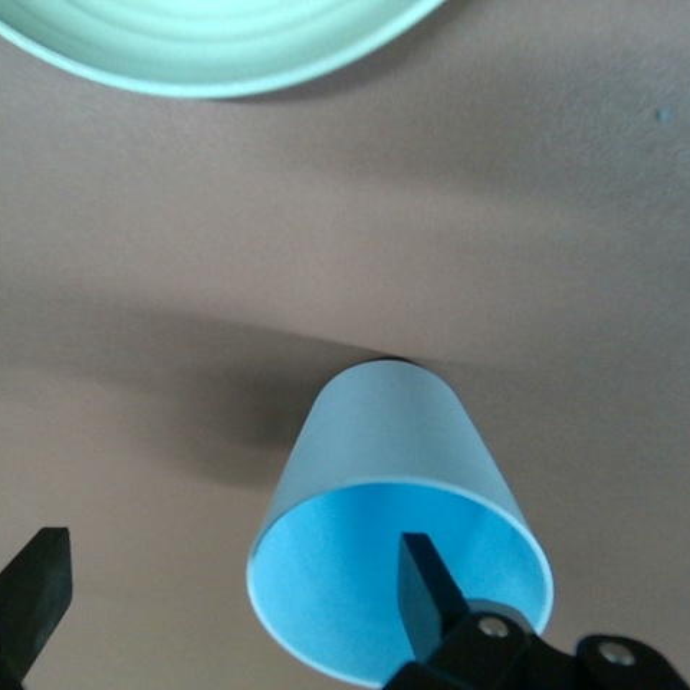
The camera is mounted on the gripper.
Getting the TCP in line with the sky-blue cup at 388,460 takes 3.9 centimetres to the right and 3.8 centimetres up.
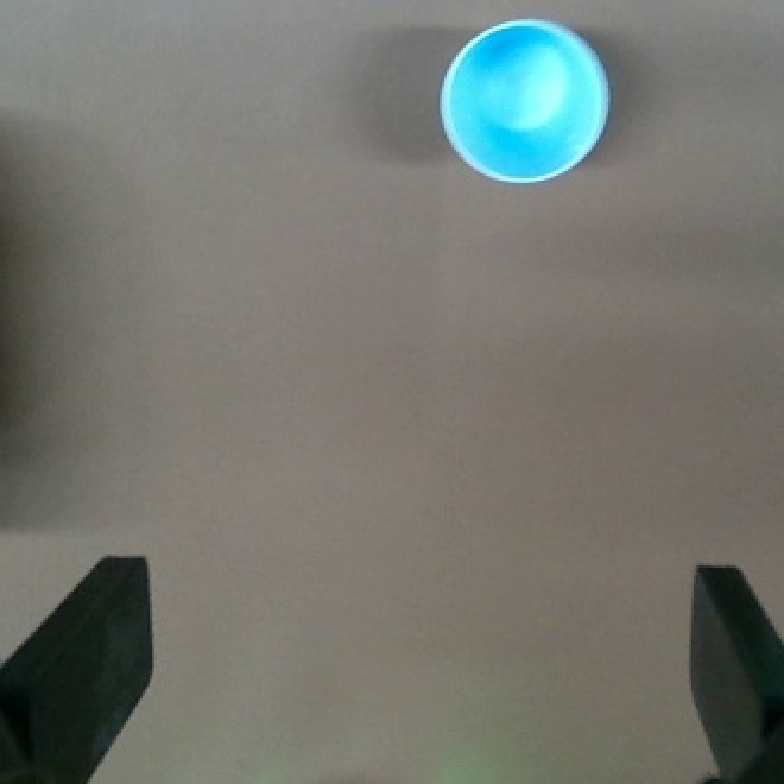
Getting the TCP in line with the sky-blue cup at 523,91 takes 3.3 centimetres to the right and 12.8 centimetres up.
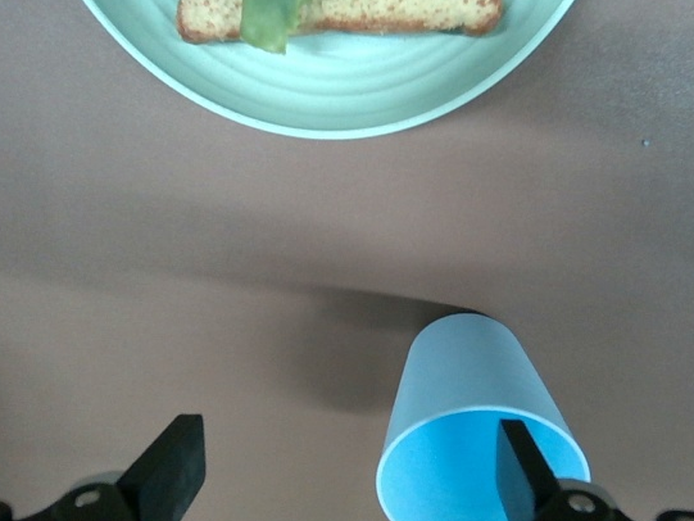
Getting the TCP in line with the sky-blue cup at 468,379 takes 4.2 centimetres to the right and 1.5 centimetres up.
